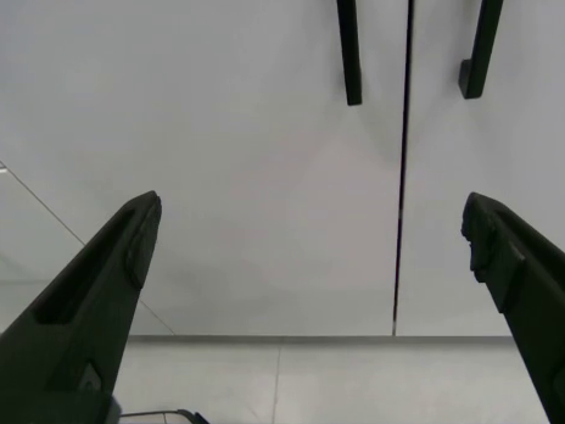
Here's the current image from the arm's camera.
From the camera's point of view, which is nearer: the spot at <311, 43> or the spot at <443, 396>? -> the spot at <311, 43>
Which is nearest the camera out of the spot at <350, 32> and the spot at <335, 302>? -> the spot at <350, 32>
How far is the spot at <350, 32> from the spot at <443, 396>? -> 0.551 m
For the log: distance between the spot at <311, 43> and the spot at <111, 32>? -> 0.141 m
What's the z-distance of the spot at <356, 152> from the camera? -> 0.335 m
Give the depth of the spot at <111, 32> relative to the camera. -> 0.281 m
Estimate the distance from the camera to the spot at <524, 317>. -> 0.092 m
